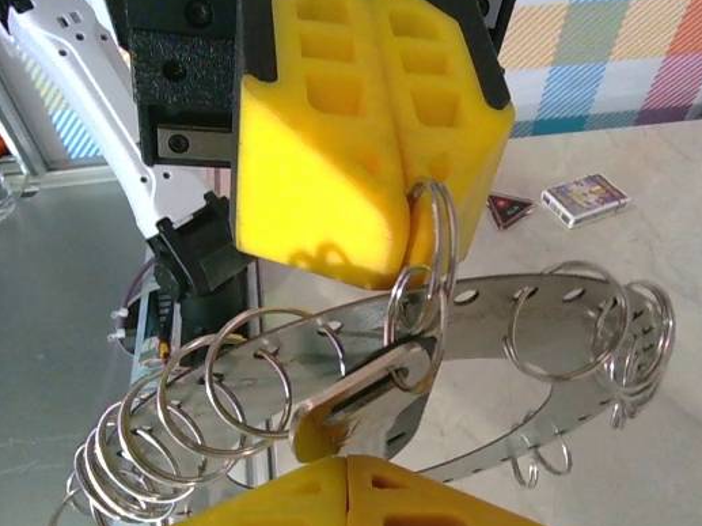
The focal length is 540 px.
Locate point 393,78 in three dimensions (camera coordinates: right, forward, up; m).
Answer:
(0.008, 0.098, 0.033)

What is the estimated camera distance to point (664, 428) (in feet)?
1.574

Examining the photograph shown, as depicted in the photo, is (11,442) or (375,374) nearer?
(375,374)

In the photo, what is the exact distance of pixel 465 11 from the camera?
11.5 centimetres

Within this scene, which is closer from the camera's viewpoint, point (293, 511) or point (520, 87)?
point (293, 511)

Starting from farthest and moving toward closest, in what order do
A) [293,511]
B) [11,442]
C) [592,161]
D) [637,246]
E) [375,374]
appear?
[592,161]
[637,246]
[11,442]
[375,374]
[293,511]

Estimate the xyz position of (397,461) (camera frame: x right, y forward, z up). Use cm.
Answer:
(4.0, 45.9, -17.3)

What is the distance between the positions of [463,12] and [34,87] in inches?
28.12

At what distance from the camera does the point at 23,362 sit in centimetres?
52.4

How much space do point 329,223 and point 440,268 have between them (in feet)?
0.063

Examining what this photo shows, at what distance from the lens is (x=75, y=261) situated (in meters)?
0.620

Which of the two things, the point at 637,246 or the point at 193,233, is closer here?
the point at 193,233

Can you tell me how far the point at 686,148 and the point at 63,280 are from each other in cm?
84.3

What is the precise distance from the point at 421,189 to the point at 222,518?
0.055m

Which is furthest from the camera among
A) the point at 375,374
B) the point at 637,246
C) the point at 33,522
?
the point at 637,246

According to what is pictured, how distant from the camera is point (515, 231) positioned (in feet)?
2.147

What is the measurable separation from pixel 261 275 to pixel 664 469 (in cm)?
43.5

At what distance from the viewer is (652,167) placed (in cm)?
73.8

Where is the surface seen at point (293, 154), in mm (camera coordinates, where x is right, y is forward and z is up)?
(-9, 86, 17)

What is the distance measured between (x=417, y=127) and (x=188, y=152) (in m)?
0.087

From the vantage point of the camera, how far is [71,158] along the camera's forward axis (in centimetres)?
74.4

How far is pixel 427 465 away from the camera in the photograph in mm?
456

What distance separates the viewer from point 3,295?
583mm
